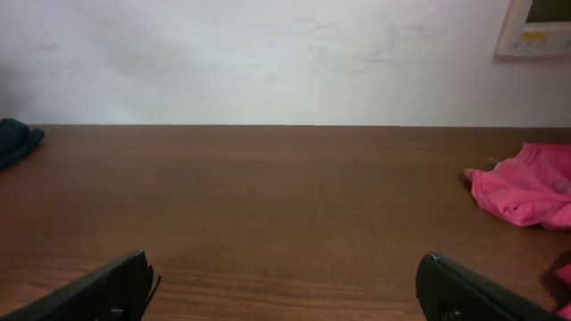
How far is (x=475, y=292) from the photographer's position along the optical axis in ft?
0.223

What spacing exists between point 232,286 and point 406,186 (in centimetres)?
27.9

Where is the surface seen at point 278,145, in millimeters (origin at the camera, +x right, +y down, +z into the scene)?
(-8, -26, 544)

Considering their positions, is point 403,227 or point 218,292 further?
point 403,227

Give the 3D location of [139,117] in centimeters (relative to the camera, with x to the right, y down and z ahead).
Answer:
(-32.2, -9.5, 64.8)

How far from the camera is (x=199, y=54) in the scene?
57.3cm

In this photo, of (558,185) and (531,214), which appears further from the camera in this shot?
(558,185)

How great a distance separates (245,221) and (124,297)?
0.287 m

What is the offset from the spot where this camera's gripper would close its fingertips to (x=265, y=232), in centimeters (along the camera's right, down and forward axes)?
(-2.1, 5.2, 25.2)

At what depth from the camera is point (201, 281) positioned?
0.947 ft

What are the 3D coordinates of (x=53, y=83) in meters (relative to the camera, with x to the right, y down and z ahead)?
(-0.504, -0.167, 0.628)

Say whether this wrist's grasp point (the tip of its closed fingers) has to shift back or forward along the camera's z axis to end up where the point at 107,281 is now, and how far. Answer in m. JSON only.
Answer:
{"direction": "back", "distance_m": 0.022}

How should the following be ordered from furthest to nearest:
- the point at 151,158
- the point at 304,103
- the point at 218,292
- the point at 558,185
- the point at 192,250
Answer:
1. the point at 304,103
2. the point at 151,158
3. the point at 558,185
4. the point at 192,250
5. the point at 218,292

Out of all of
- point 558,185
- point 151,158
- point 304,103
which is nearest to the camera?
point 558,185

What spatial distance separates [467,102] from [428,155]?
17.5 cm

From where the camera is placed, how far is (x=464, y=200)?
1.272 ft

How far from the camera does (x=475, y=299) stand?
0.223 feet

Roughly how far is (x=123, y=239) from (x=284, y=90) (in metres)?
0.395

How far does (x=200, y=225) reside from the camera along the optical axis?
36.1 cm

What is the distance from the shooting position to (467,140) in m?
0.539

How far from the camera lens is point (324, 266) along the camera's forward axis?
301 mm

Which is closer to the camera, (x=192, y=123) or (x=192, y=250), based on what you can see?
(x=192, y=250)

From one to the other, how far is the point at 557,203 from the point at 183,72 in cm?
62.2

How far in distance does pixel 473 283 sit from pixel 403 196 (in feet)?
1.153

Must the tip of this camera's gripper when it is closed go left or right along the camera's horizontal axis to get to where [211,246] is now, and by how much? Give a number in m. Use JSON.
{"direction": "left", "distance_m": 0.082}

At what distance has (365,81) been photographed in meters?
0.570

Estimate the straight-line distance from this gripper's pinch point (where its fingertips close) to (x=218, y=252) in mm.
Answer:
247
